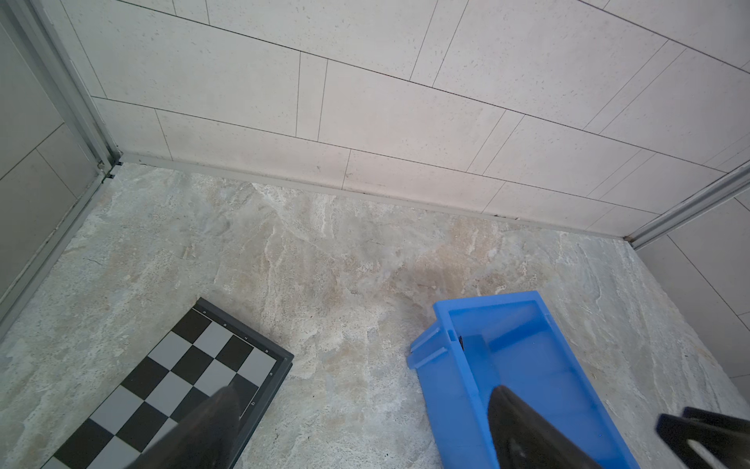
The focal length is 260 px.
### What is the distance that the fingertips are from the blue bin seen at (514, 352)? Roughly is fine.
13 in

